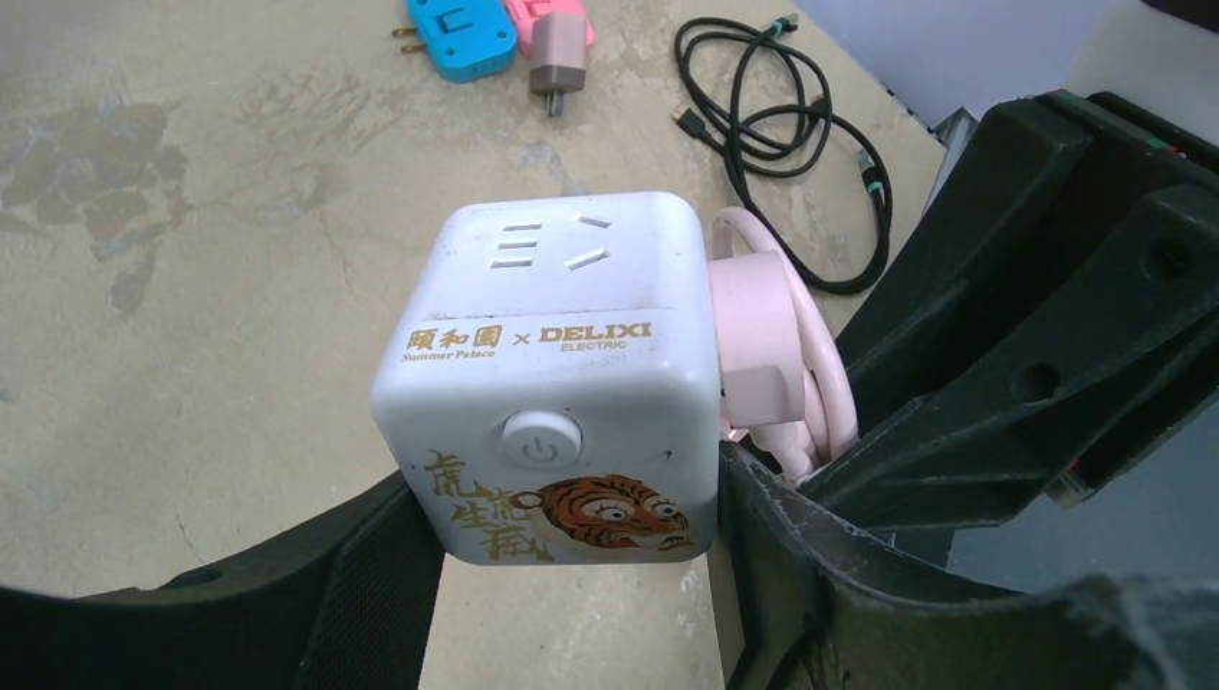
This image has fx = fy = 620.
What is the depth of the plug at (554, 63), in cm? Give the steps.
Actual size: about 3.4 cm
Opposite edges: (532, 62), (585, 66)
Apparent size = sqrt((585 - 532)^2 + (66 - 62)^2) = 53 px
Depth = focal length * actual size / apparent size = 620 * 3.4 / 53 = 39.8 cm
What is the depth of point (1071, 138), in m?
0.131
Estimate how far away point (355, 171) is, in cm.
35.0
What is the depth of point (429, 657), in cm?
28.8
